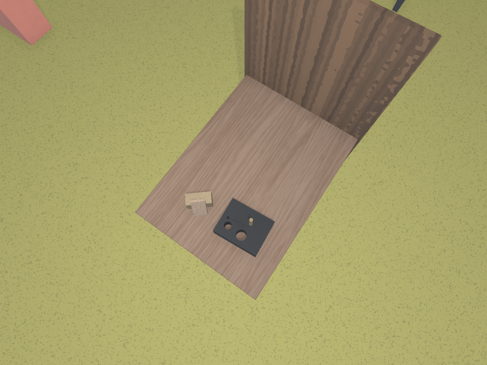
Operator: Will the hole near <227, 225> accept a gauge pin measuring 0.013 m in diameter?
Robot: yes
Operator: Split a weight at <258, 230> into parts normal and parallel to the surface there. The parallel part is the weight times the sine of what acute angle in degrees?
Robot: 0
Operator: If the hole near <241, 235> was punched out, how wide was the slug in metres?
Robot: 0.037
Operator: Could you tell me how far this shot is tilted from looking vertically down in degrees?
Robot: 18
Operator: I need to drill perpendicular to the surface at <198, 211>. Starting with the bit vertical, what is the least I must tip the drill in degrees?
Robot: 68
